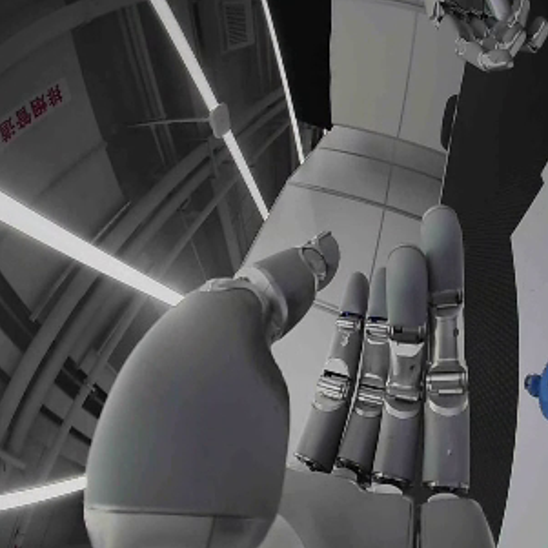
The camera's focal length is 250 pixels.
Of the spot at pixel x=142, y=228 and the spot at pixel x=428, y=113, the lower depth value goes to the spot at pixel x=428, y=113.
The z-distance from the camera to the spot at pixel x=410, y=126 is 1.4 m.
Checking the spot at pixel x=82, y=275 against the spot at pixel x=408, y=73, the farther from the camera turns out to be the spot at pixel x=82, y=275.
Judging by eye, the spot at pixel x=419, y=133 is 1.4 m from the camera.
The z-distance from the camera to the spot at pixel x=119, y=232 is 1.6 m.
